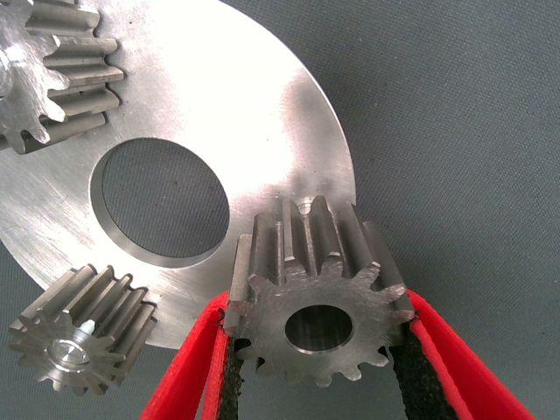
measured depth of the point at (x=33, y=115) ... 7.9 centimeters
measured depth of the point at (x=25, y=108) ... 7.8 centimeters
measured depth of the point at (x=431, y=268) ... 13.0 centimeters
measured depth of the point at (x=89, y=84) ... 8.4 centimeters
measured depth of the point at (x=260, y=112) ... 10.2 centimeters
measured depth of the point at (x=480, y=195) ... 11.6 centimeters
